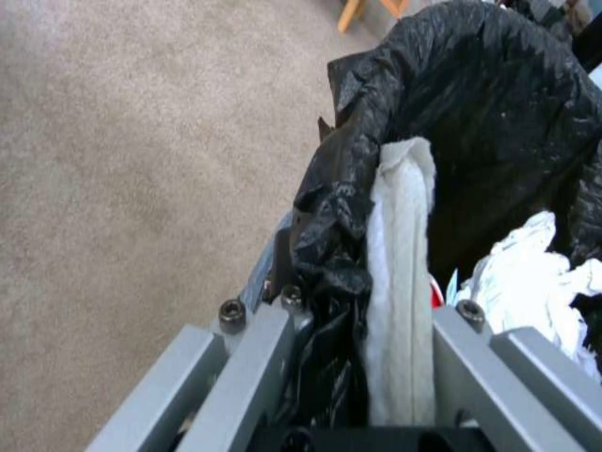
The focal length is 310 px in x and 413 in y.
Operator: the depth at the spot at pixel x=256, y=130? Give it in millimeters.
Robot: Roughly 674 mm from the viewpoint.
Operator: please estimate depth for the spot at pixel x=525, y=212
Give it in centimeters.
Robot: That's 19.2 cm.
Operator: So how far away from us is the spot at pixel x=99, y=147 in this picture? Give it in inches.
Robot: The spot at pixel x=99, y=147 sits about 19.4 in away.
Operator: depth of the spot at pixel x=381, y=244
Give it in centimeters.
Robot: Close to 10.0 cm.
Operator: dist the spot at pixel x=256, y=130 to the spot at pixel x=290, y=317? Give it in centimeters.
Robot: Roughly 61.8 cm.
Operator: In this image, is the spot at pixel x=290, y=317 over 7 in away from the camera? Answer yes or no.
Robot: no
